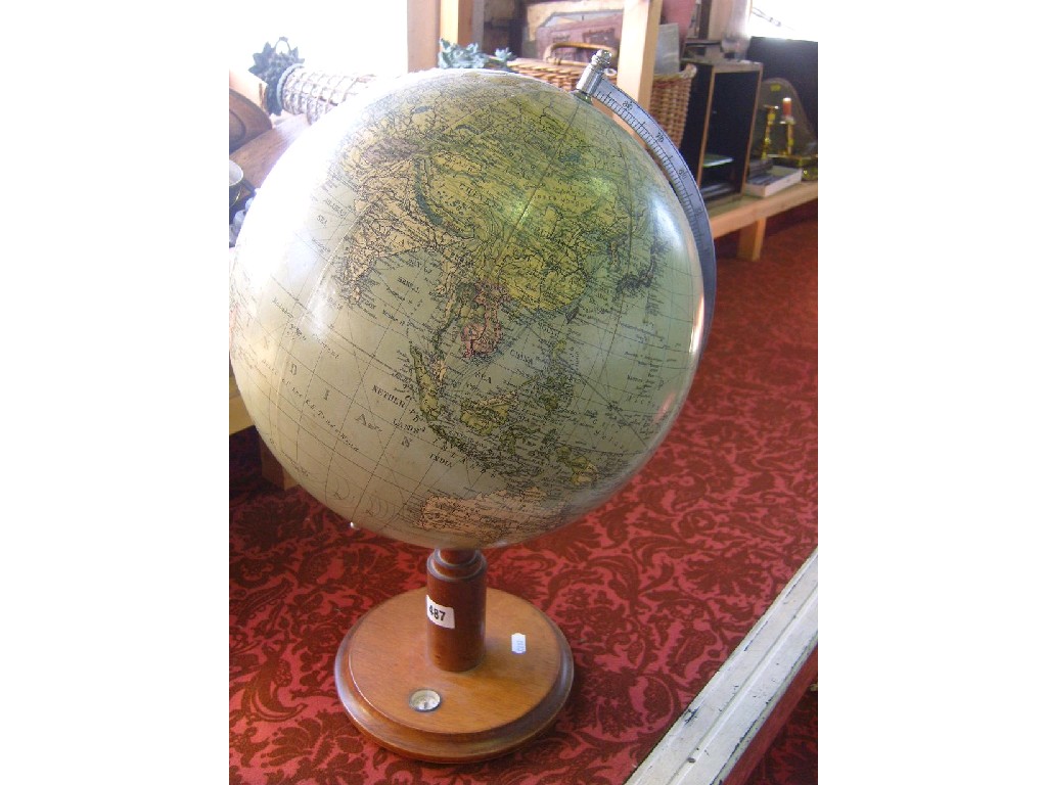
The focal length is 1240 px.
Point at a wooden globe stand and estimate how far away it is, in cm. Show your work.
Location: (454, 666)
Endpoints: (335, 675), (570, 658)
Size in the image = √((570 − 335)² + (675 − 658)²) = 236 px
Real size ≈ 20.4 cm
Distance = focal length × real size ÷ size in the image = 1240 × 20.4 ÷ 236 = 107.2 cm
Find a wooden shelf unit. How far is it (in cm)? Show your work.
Location: (721, 126)
Endpoints: (712, 202), (729, 60)
Size in the image = √((729 − 712)² + (202 − 60)²) = 143 px
Real size ≈ 25.1 cm
Distance = focal length × real size ÷ size in the image = 1240 × 25.1 ÷ 143 = 217.7 cm
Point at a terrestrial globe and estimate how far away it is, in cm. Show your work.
Location: (465, 367)
Endpoints: (444, 759), (475, 75)
Size in the image = √((475 − 444)² + (759 − 75)²) = 685 px
Real size ≈ 47.3 cm
Distance = focal length × real size ÷ size in the image = 1240 × 47.3 ÷ 685 = 85.6 cm
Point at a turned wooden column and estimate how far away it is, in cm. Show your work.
Location: (455, 608)
Endpoints: (455, 672), (456, 551)
Size in the image = √((456 − 455)² + (672 − 551)²) = 121 px
Real size ≈ 10.3 cm
Distance = focal length × real size ÷ size in the image = 1240 × 10.3 ÷ 121 = 105.6 cm
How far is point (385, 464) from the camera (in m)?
0.860
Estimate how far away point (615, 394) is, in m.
0.856
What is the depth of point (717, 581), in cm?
130.9
